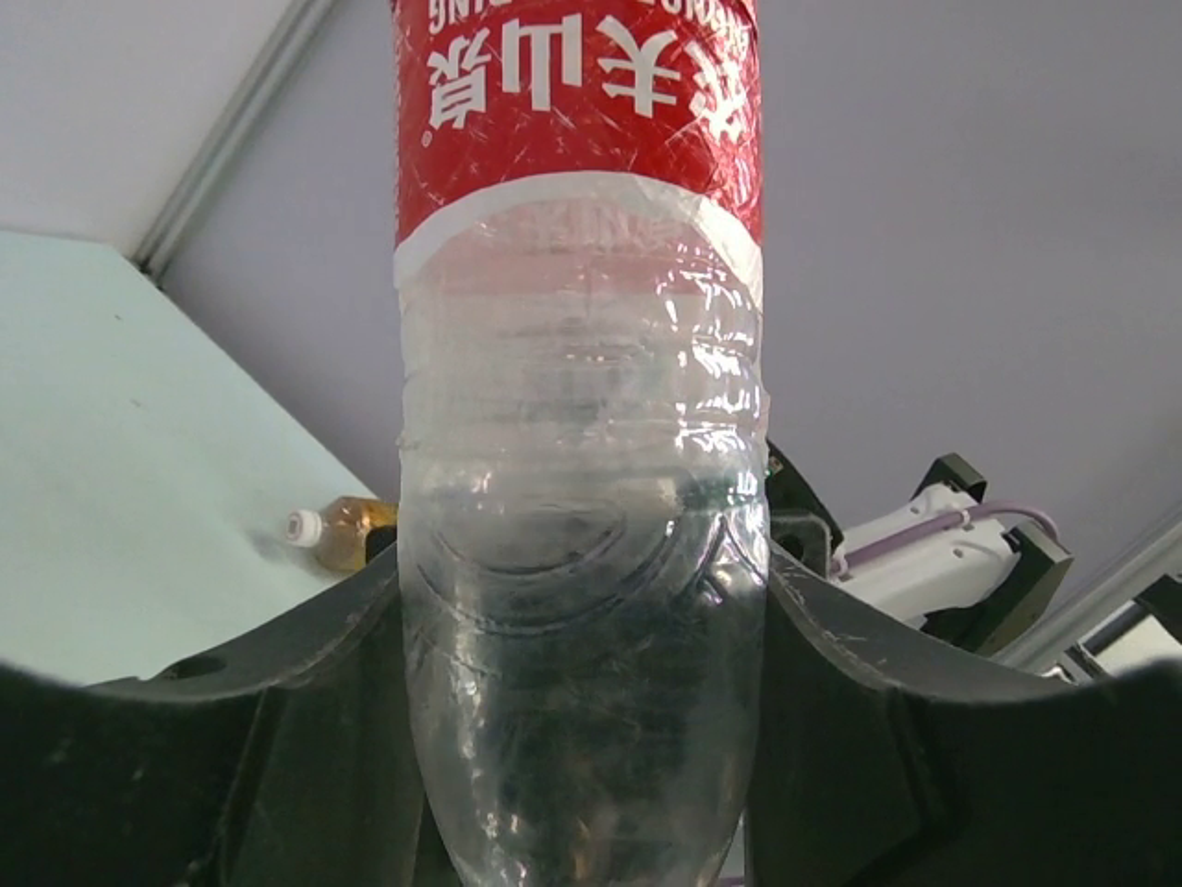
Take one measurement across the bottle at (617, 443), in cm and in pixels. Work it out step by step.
Actual size ~ 5.5 cm
Edges: (401, 446), (763, 441)
Apparent size = sqrt((763 - 401)**2 + (446 - 441)**2) = 362 px
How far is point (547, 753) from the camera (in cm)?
9.9
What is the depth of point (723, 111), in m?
0.11
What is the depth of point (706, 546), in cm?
10.3
